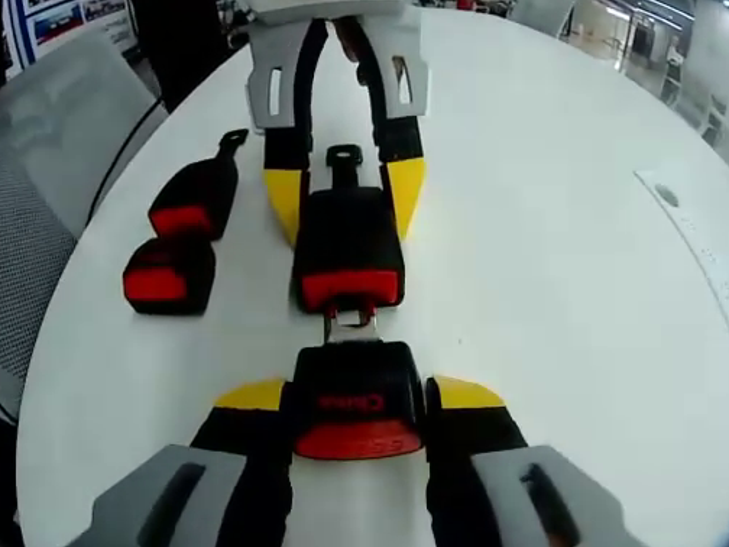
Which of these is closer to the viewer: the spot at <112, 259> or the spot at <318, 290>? the spot at <318, 290>
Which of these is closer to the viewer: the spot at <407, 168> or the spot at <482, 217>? the spot at <407, 168>
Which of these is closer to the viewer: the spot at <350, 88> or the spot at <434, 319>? the spot at <434, 319>
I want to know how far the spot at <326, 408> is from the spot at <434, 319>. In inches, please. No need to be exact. around 3 inches
